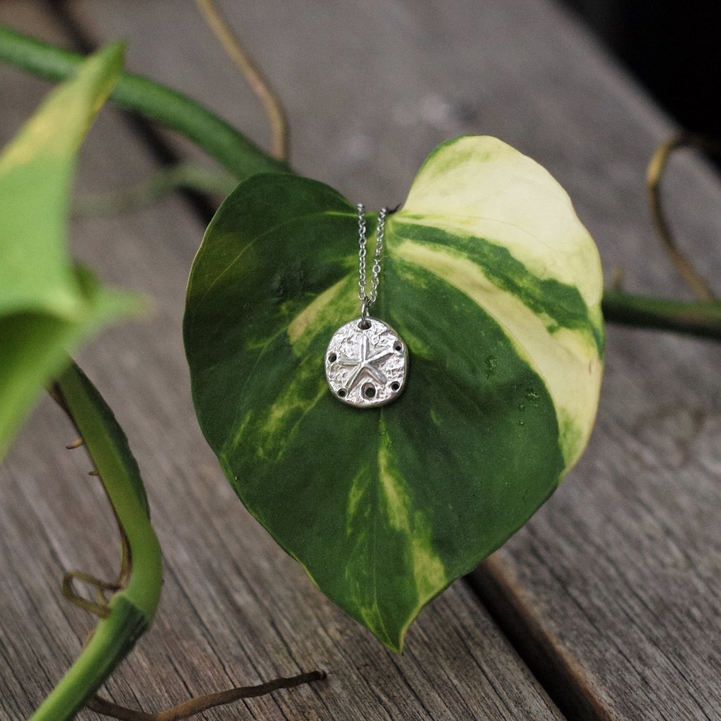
[request] What's the camera depth reading for the silver chain near (376, 259)? No need to be exact.
[reply] Looks like 22cm.
[request] What's the camera depth reading for the spot at (352, 329)? No need to be exact.
[reply] Looks like 22cm.
[request] What's the camera depth reading for the spot at (272, 413)? No need to be exact.
[reply] Looks like 21cm.
[request] What's the camera depth reading for the spot at (275, 614)? No need to be exact.
[reply] Looks like 25cm.
[request] What's the camera depth reading for the spot at (170, 468)? No need to be exact.
[reply] Looks like 30cm.
